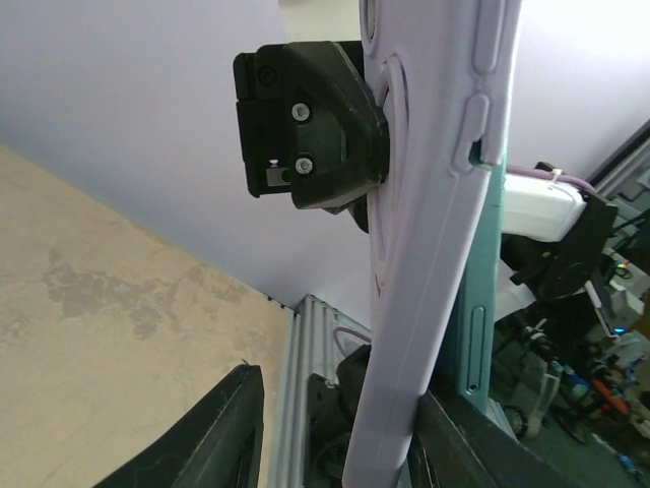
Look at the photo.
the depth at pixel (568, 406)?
361.7 centimeters
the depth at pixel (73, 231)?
56.1 centimeters
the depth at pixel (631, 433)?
353.4 centimeters
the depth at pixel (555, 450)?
280.9 centimeters
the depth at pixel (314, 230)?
76.2 centimeters
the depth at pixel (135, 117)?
65.9 centimeters
